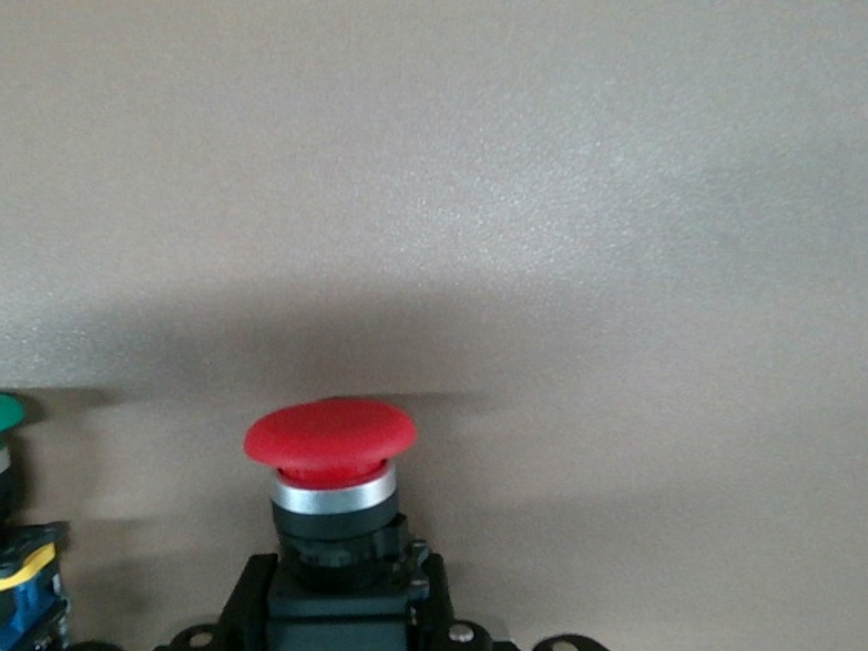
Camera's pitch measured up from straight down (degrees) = 5
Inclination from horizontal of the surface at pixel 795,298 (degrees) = 0
